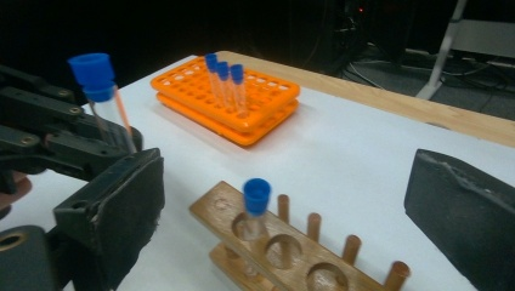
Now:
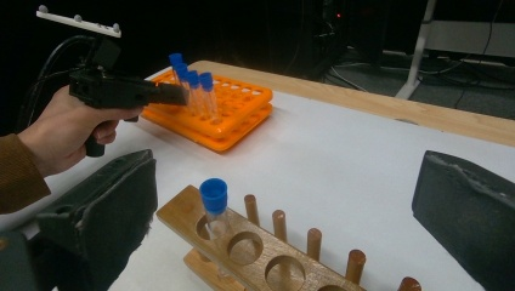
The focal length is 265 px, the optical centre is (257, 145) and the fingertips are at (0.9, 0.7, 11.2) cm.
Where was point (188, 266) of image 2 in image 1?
[213, 261]
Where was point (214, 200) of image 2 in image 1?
[257, 202]
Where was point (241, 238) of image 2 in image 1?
[277, 240]
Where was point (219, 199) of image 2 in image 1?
[263, 201]
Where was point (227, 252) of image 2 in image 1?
[264, 254]
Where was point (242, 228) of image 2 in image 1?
[280, 231]
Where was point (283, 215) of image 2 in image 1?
[319, 218]
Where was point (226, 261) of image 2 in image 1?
[263, 263]
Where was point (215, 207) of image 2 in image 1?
[256, 208]
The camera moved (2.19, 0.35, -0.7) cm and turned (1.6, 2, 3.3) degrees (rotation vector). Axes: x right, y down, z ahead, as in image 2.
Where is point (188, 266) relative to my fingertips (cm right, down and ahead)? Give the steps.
Match in image 1: (213, 261)
Lens distortion: small
With the camera's turn undone = (213, 261) rotated by (-1.6, -2, -3.3) degrees = (210, 273)
Disparity in x = 210 − 188 = 22 px
Pixels from centre = 210 − 257 = -47 px
Depth = (focal length × move right − pixels from centre × move ahead) ÷ disparity = (265 × 2.19 − (-47) × (-0.7)) ÷ 22 = (580.35 − 32.9) ÷ 22 = 547.45 ÷ 22 = 24.9 cm
Right of the camera = (x − centre x) × depth ÷ focal length = (188 − 257) × 24.9 ÷ 265 = -6.5 cm
Down from the camera = (y − centre y) × depth ÷ focal length = (266 − 145) × 24.9 ÷ 265 = 11.4 cm
Offset = (right, down, depth) − fingertips = (-6.5, 11.4, 24.9) − (0.9, 0.7, 11.2) = (-7.4, 10.7, 13.7) cm
Between the fingers? no
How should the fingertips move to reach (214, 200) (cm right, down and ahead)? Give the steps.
Match in image 1: (257, 202)
Lens distortion: small
With the camera's turn undone = (257, 202) rotated by (-1.6, -2, -3.3) degrees = (251, 210)
Disparity in x = 251 − 214 = 37 px
Pixels from centre = 251 − 257 = -6 px
Depth = (focal length × move right − pixels from centre × move ahead) ÷ disparity = (265 × 2.19 − (-6) × (-0.7)) ÷ 37 = (580.35 − 4.2) ÷ 37 = 576.15 ÷ 37 = 15.6 cm
Right of the camera = (x − centre x) × depth ÷ focal length = (214 − 257) × 15.6 ÷ 265 = -2.5 cm
Down from the camera = (y − centre y) × depth ÷ focal length = (200 − 145) × 15.6 ÷ 265 = 3.2 cm
Offset = (right, down, depth) − fingertips = (-2.5, 3.2, 15.6) − (0.9, 0.7, 11.2) = (-3.4, 2.5, 4.4) cm
Between the fingers? no
